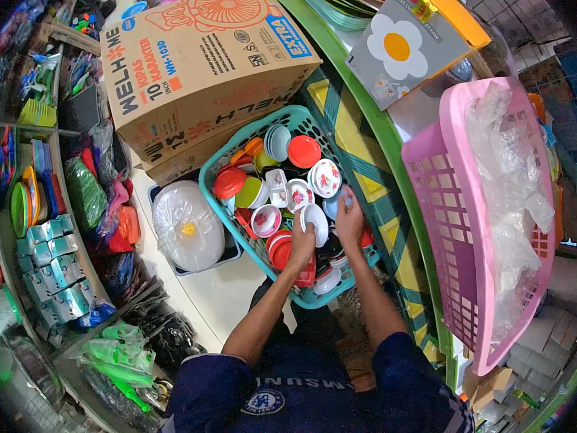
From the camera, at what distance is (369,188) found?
0.409 meters

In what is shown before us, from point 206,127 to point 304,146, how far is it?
0.846 ft

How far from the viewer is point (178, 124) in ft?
1.005

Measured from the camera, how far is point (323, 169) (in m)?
0.566

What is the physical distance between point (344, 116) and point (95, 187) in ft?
4.355

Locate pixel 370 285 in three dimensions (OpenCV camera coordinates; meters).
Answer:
(0.169, 0.142, 0.419)

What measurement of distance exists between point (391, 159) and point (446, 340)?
396 mm

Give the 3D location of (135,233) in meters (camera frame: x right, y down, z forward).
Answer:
(-0.964, 0.111, 1.144)

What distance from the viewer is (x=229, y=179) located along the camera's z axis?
0.488m

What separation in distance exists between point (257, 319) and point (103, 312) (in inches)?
34.55

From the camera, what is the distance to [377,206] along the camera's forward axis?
1.374ft

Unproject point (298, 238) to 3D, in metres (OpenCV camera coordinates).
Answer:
(0.021, 0.046, 0.465)

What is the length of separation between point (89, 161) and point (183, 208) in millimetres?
1038

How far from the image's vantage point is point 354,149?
0.403 metres

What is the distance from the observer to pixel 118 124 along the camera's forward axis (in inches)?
7.83

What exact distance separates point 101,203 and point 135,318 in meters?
0.675

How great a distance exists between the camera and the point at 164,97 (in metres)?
0.221

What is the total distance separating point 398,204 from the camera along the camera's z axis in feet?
1.374
